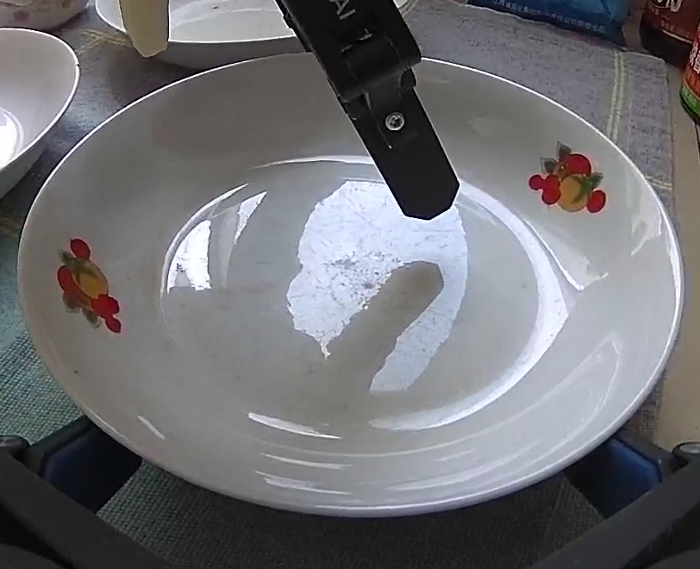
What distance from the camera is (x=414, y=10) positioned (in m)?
0.395

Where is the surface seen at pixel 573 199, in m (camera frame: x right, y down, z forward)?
(0.066, -0.025, 0.182)

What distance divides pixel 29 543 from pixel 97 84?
291 millimetres

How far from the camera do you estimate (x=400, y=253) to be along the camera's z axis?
0.613 feet

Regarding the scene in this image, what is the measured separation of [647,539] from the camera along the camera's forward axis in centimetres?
6.5

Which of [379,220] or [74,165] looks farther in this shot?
[379,220]

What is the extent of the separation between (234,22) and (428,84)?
0.205 m

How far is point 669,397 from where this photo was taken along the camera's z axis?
185mm

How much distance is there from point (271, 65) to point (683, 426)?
178 millimetres

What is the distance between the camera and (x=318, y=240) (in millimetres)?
190

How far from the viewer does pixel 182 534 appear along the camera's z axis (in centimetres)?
14.9

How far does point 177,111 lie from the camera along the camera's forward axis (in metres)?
0.193

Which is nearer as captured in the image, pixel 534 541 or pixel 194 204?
pixel 534 541

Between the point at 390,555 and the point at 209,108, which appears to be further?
the point at 209,108

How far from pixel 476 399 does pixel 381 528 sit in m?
0.040

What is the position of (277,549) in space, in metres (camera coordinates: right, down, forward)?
(-0.018, 0.065, 0.148)

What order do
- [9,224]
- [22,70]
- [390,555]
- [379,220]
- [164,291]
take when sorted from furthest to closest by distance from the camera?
[22,70] → [9,224] → [379,220] → [164,291] → [390,555]

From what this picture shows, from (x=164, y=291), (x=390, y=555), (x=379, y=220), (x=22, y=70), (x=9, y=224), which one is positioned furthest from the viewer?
(x=22, y=70)

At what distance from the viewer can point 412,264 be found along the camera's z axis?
7.23 inches

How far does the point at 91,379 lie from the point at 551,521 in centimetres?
11.6

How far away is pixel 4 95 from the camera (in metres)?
0.278

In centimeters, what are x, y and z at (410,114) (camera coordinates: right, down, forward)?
(1.4, -4.0, 14.6)
